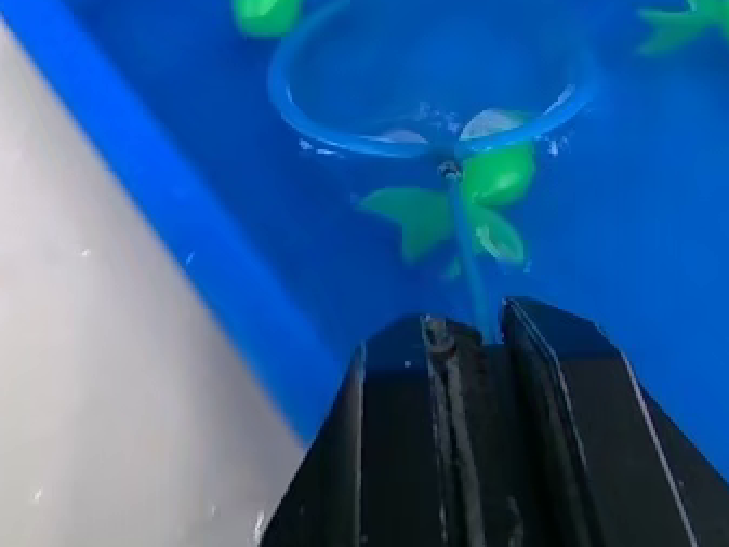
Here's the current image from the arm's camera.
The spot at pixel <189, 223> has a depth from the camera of 12.5 cm.
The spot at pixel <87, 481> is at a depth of 19.6 cm.
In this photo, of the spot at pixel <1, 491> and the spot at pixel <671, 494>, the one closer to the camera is the spot at pixel <671, 494>.
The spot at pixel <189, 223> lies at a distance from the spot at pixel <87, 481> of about 9.6 cm.
